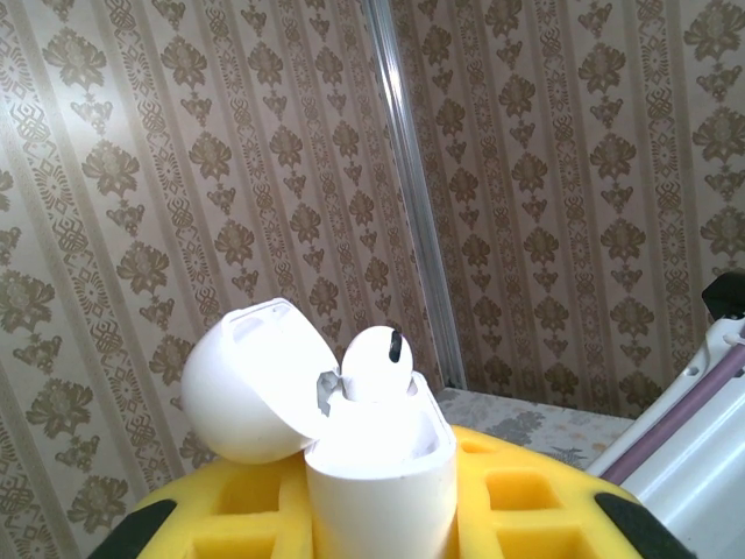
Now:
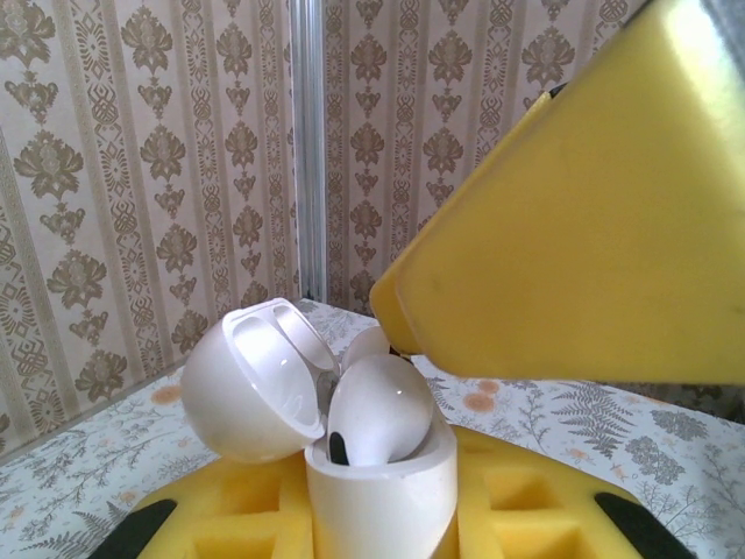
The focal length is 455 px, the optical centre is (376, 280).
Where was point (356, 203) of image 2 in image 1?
[476, 299]
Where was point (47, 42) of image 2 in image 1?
[251, 246]
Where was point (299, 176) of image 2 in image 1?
[425, 285]
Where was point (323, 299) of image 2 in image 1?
[463, 386]
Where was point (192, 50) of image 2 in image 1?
[334, 219]
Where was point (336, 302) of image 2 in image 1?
[476, 387]
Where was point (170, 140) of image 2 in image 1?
[327, 285]
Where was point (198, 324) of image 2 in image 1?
hidden
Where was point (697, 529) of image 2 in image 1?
out of view
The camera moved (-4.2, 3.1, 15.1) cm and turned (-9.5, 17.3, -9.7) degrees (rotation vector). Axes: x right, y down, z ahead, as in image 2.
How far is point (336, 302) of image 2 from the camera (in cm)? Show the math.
In image 1: (476, 387)
Lens distortion: small
Without the rotation = (476, 387) rotated by (9.5, -17.3, 9.7) degrees = (324, 312)
Shift in x = 324 − 336 = -12 px
Pixels from centre = 324 − 376 = -52 px
Depth = (focal length × move right − pixels from centre × move ahead) ÷ shift = (455 × (-4.2) − (-52) × 15.1) ÷ (-12) = (-1911 − (-785.2)) ÷ (-12) = -1125.8 ÷ (-12) = 93.8 cm
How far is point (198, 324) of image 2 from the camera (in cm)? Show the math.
In image 1: hidden, so can't triangulate
Depth by eye ≈ 72.1 cm
